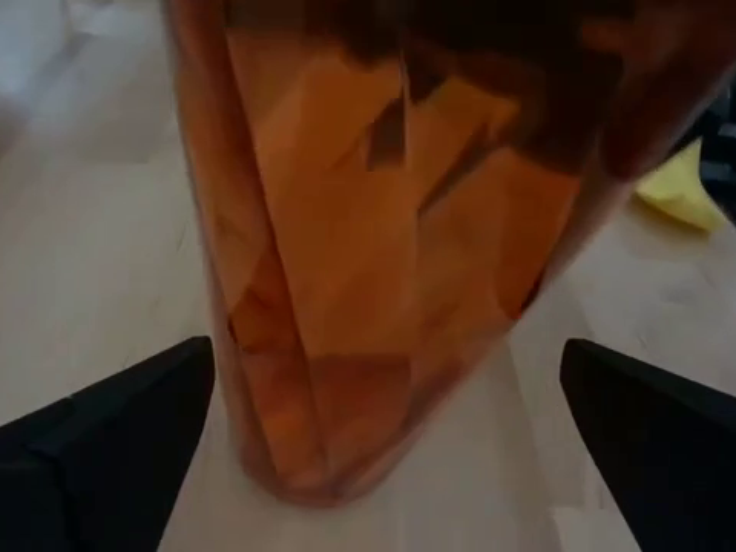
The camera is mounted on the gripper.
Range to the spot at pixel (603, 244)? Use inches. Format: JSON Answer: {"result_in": 11.9}
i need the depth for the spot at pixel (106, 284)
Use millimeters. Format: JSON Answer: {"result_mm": 204}
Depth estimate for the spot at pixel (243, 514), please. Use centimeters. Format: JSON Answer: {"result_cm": 15.2}
